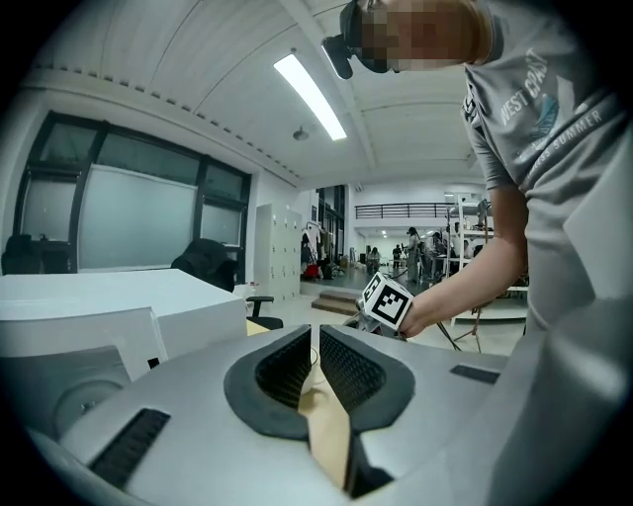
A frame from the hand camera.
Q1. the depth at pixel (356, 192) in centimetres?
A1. Looks like 467 centimetres.

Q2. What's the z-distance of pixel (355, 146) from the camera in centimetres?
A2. 231 centimetres, roughly.

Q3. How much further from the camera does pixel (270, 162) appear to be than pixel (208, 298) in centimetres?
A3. The gap is 260 centimetres.

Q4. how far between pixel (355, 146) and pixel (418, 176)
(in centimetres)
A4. My estimate is 144 centimetres.

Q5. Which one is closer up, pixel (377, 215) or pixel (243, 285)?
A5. Pixel (243, 285) is closer.

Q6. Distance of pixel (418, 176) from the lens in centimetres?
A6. Roughly 251 centimetres from the viewpoint.

